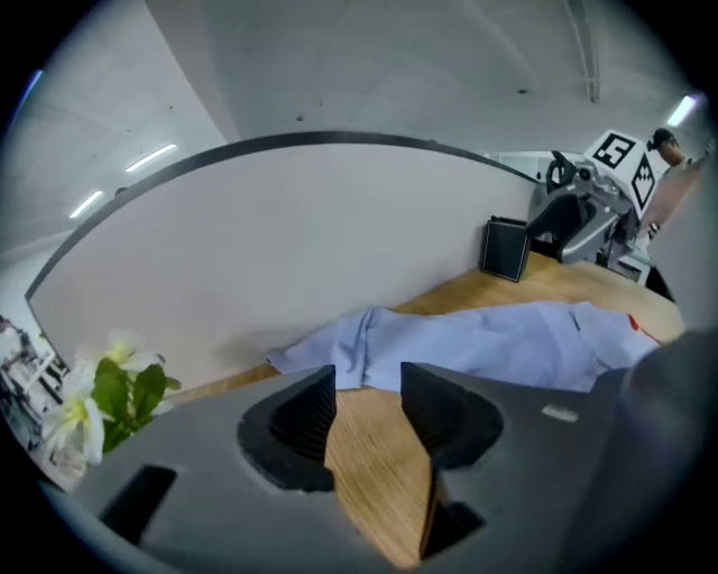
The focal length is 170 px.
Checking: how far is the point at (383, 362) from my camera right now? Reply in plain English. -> Along the camera's viewing axis, the point at (383, 362) is 17.7 centimeters out.
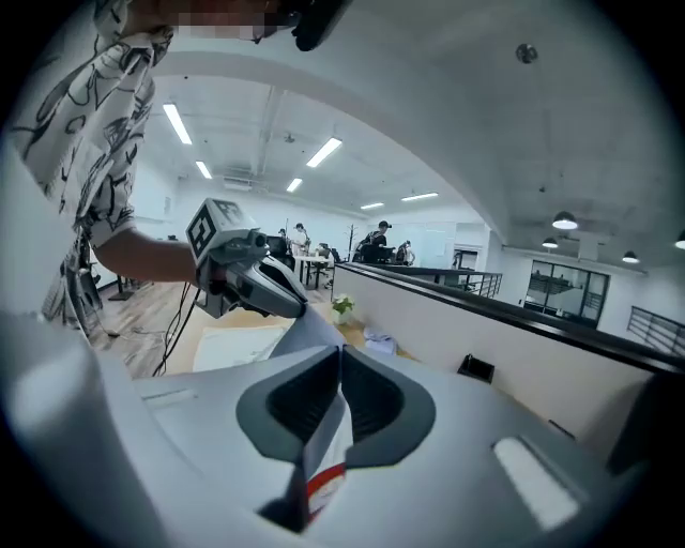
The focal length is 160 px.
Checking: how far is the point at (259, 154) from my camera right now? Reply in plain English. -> Along the camera's viewing axis, the point at (259, 154) is 348.3 centimeters out.
